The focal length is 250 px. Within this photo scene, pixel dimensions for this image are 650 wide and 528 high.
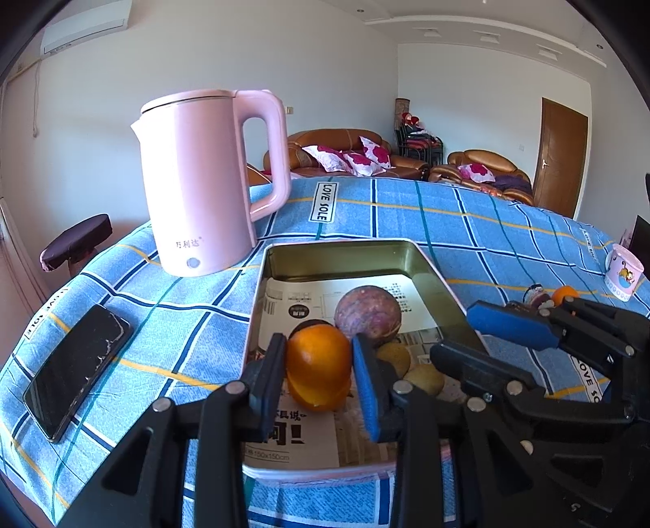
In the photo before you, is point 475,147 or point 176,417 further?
point 475,147

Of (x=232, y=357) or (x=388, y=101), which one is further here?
(x=388, y=101)

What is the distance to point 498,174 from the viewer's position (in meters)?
2.606

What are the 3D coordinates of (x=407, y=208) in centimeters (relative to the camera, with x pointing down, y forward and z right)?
(-10.8, 36.1, 13.9)

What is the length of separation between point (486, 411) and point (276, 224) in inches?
13.80

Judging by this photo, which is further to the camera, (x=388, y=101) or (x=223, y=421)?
(x=388, y=101)

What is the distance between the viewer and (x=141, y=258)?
28.2 cm

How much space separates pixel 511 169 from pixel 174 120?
3.980 metres

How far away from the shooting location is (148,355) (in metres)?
0.171

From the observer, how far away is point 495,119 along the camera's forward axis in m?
2.525

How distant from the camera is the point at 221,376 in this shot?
0.160 m

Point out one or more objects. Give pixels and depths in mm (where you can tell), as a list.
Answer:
- orange (319, 358): 104 mm
- printed paper (308, 440): 126 mm
- metal tin (345, 253): 249 mm
- pink kettle (202, 178): 232 mm
- phone (77, 367)

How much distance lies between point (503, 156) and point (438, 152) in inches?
44.37

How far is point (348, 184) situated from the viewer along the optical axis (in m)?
0.395

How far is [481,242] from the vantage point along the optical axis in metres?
0.311

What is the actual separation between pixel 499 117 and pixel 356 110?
2.309 meters

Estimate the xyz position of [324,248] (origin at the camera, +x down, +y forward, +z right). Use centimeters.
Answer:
(-2.9, 24.5, 0.6)

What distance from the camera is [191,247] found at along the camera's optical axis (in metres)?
0.256
